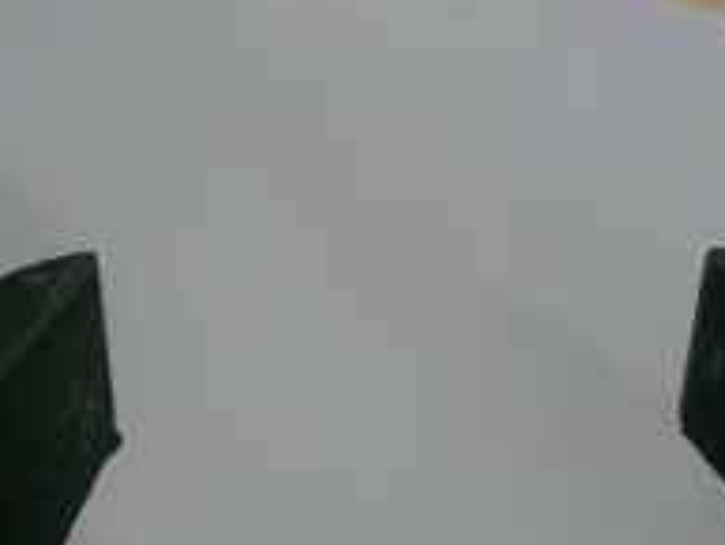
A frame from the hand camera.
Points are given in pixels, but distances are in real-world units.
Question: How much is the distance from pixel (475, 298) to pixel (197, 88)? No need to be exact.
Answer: 18 cm or so.

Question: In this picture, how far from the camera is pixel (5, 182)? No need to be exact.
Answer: That's 37 cm.

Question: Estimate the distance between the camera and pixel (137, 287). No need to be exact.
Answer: Depth: 31 cm.

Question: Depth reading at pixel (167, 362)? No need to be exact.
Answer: I'd estimate 29 cm.

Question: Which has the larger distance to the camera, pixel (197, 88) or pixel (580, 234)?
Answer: Pixel (197, 88).

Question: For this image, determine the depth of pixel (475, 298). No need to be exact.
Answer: I'd estimate 28 cm.

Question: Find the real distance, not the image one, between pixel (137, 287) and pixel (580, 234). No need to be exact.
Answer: approx 17 cm

